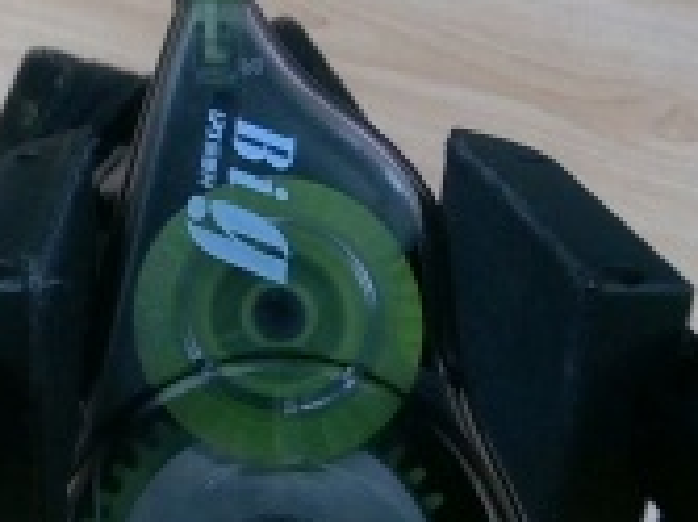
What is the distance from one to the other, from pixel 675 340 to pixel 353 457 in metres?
0.027

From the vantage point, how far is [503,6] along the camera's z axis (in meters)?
0.295

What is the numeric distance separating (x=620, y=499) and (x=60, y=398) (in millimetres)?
46

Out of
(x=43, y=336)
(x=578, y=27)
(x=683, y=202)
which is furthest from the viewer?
(x=578, y=27)

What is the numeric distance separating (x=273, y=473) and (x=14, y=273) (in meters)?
0.027

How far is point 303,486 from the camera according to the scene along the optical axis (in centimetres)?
7.8

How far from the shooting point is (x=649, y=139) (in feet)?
0.893

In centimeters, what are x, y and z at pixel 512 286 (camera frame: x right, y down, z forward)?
(1.4, 0.2, 8.5)

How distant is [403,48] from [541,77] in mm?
41

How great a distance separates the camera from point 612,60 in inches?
11.30

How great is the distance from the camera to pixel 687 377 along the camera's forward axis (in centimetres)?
7.5

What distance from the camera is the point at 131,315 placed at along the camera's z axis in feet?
0.262

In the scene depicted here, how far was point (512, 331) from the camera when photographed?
0.085 metres

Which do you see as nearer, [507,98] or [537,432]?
[537,432]

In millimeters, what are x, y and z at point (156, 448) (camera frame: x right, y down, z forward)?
(-16, 16, 77)

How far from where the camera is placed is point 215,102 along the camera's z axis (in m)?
0.087
